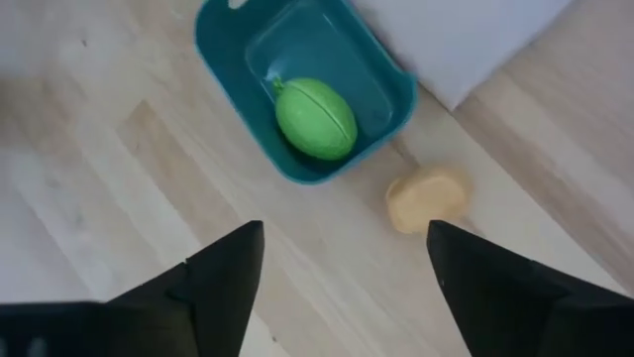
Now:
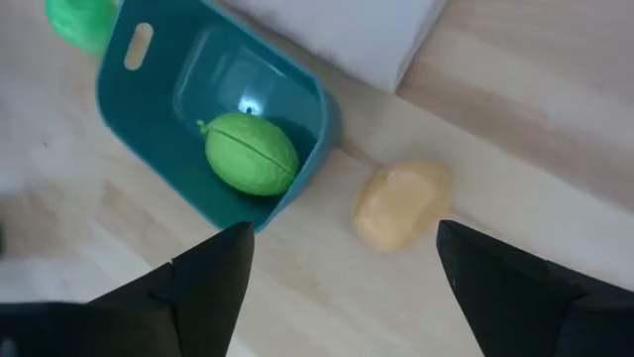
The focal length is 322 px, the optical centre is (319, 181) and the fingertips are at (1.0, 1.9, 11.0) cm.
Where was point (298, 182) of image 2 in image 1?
[365, 155]
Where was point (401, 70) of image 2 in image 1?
[464, 96]
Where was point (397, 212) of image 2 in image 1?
[428, 204]
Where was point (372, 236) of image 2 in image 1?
[400, 219]
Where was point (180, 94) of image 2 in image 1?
[256, 45]
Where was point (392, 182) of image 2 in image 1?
[427, 181]
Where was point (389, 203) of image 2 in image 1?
[421, 196]
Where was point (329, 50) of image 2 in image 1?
[411, 56]
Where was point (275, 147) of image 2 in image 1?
[347, 121]
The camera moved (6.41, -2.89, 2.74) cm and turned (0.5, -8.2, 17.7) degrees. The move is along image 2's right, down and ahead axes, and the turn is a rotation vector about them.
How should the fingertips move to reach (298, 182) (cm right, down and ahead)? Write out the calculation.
Match in image 1: (365, 155)
Lens distortion: small
Without the rotation = (365, 155) rotated by (-0.5, 8.2, -17.7) degrees = (402, 137)
Disparity in x = 402 - 298 = 104 px
Pixels from centre = 402 - 319 = 83 px
Depth = (focal length * move right - pixels from centre * move ahead) / disparity = (322 * 6.41 - 83 * 2.74) / 104 = (2064.02 - 227.42) / 104 = 1836.6 / 104 = 17.7 cm
Right of the camera = (x - centre x) * depth / focal length = (298 - 319) * 17.7 / 322 = -1.2 cm
Down from the camera = (y - centre y) * depth / focal length = (182 - 181) * 17.7 / 322 = 0.1 cm
Offset = (right, down, depth) - fingertips = (-1.2, 0.1, 17.7) - (1.0, 1.9, 11.0) = (-2.2, -1.8, 6.7) cm
Between the fingers? no
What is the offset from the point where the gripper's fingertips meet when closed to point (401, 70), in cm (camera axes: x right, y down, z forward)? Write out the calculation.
Match in image 1: (464, 96)
Lens distortion: small
Without the rotation = (464, 96) rotated by (-0.5, 8.2, -17.7) degrees = (486, 43)
Disparity in x = 486 - 401 = 85 px
Pixels from centre = 486 - 319 = 167 px
Depth = (focal length * move right - pixels from centre * move ahead) / disparity = (322 * 6.41 - 167 * 2.74) / 85 = (2064.02 - 457.58) / 85 = 1606.44 / 85 = 18.9 cm
Right of the camera = (x - centre x) * depth / focal length = (401 - 319) * 18.9 / 322 = 4.8 cm
Down from the camera = (y - centre y) * depth / focal length = (70 - 181) * 18.9 / 322 = -6.5 cm
Offset = (right, down, depth) - fingertips = (4.8, -6.5, 18.9) - (1.0, 1.9, 11.0) = (3.8, -8.4, 7.9) cm
Between the fingers? no
